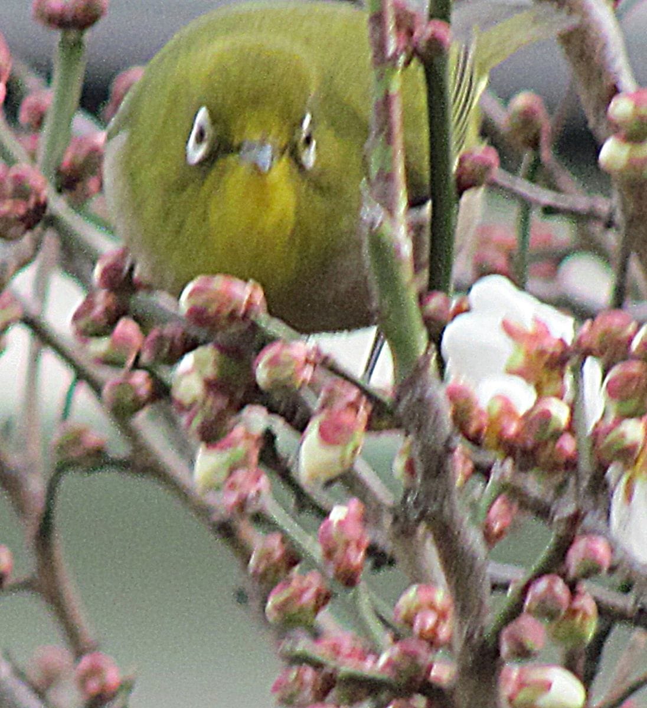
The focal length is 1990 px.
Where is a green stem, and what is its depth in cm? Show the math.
Location: (62, 100)
Edge pixels: (48, 178), (75, 29)
Apparent span = sqrt((75 - 48)**2 + (178 - 29)**2) = 151 px
Real span ~ 2.0 cm
Depth = focal length * real span / apparent span = 1990 * 2.0 / 151 = 26.4 cm
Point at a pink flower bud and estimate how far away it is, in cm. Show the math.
Location: (334, 434)
Edge pixels: (312, 484), (352, 386)
Apparent span = sqrt((352 - 312)**2 + (484 - 386)**2) = 106 px
Real span ~ 1.0 cm
Depth = focal length * real span / apparent span = 1990 * 1.0 / 106 = 18.8 cm
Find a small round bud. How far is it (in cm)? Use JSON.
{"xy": [222, 301], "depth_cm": 19.8}
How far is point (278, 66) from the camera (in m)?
0.328
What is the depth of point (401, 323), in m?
0.187
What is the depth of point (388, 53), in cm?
18.4
